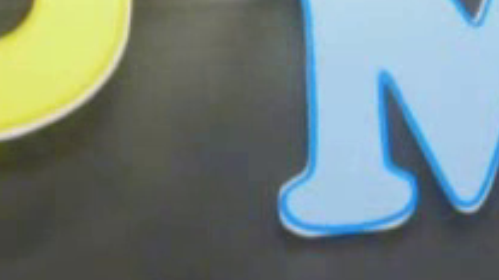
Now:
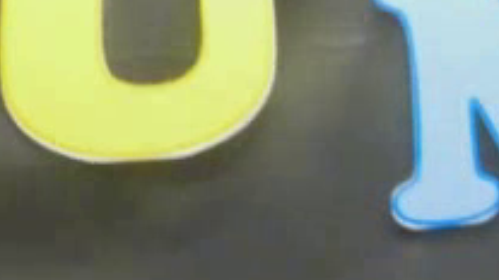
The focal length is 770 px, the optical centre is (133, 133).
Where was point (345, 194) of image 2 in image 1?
[222, 190]
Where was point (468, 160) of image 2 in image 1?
[376, 149]
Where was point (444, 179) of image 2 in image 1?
[346, 173]
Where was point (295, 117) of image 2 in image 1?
[159, 93]
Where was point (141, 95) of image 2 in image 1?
out of view
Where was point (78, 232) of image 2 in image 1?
out of view
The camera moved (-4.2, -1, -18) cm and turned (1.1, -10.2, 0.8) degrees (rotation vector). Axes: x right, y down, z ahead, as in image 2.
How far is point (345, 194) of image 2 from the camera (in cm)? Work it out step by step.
Same point in image 1: (222, 190)
Lens distortion: too large to triangulate
Estimated depth ~ 76.0 cm
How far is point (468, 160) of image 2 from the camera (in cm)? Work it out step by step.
Same point in image 1: (376, 149)
Lens distortion: too large to triangulate
Estimated depth ~ 74.2 cm
